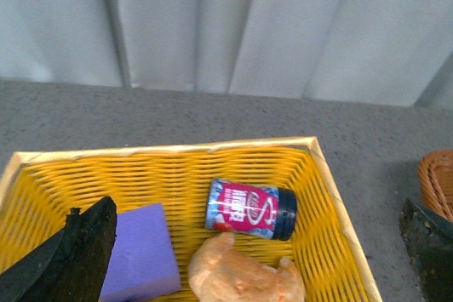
How far should the hand move laterally to line up with the basket at column 41, row 185? [cm] -> 17.2 centimetres to the left.
How far is the basket at column 41, row 185 beyond where the jaws currently end, along the gripper axis? [cm] -> 16.5 centimetres.
